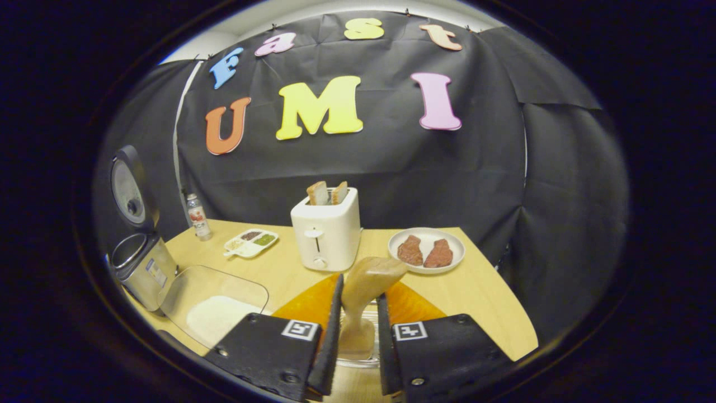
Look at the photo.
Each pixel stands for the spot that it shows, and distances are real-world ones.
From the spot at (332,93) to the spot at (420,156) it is 43.1 centimeters.
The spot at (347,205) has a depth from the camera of 37.0 centimeters.
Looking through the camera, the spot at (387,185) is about 62.4 centimeters away.
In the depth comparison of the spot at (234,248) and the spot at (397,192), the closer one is the spot at (234,248).
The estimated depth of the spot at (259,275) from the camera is 34.3 centimeters.
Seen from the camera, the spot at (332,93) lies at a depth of 55.4 centimeters.
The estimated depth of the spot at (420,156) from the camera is 58.2 centimeters.
